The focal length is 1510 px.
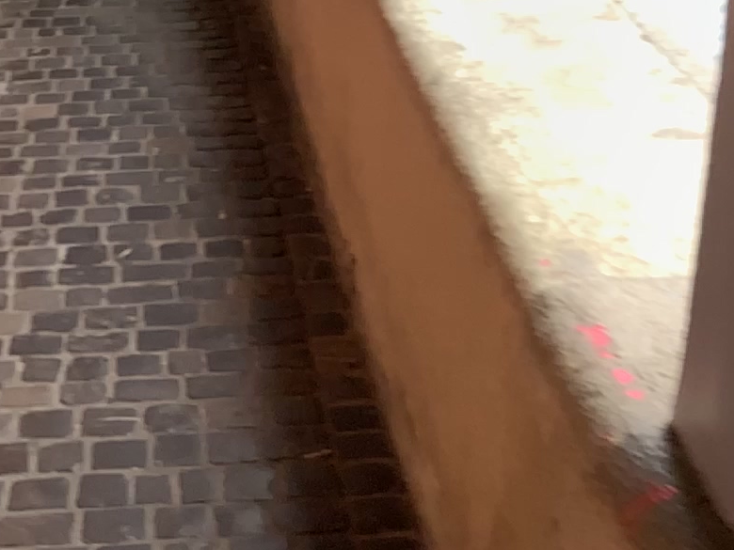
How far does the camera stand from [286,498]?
93.1 inches

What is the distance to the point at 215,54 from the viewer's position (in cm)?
427

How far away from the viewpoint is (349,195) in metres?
2.80

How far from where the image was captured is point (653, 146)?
1961mm

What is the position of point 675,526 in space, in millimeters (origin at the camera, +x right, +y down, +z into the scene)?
(246, 203, 1242)

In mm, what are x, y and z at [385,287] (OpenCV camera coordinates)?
(28, 20, 2394)

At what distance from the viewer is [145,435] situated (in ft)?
8.28

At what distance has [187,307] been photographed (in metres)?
2.94

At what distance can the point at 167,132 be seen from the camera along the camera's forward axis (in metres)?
3.77

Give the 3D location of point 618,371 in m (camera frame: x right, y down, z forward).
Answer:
(0.24, 0.09, 1.46)

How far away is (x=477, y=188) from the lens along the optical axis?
1860 millimetres

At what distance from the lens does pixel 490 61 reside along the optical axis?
2227 millimetres
